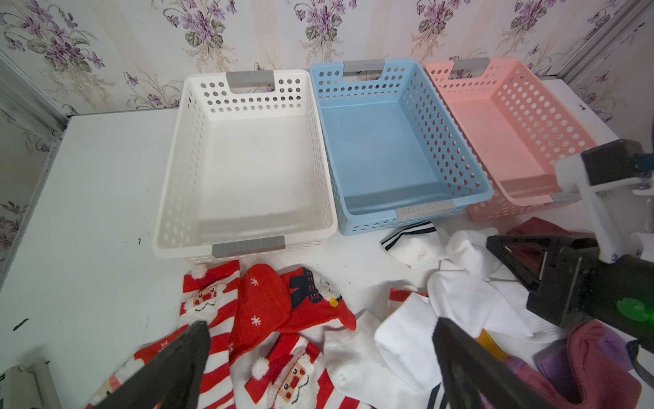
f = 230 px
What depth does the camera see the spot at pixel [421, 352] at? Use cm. 26 centimetres from the camera.
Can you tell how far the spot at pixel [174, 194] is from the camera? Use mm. The depth is 299 millimetres.
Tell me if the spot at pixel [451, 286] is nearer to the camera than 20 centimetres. No.
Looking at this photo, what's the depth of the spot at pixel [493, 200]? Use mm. Depth: 329 millimetres.
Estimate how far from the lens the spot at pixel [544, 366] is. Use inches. It's 11 inches away.
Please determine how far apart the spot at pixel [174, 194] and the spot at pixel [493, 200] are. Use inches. My estimate is 17 inches.
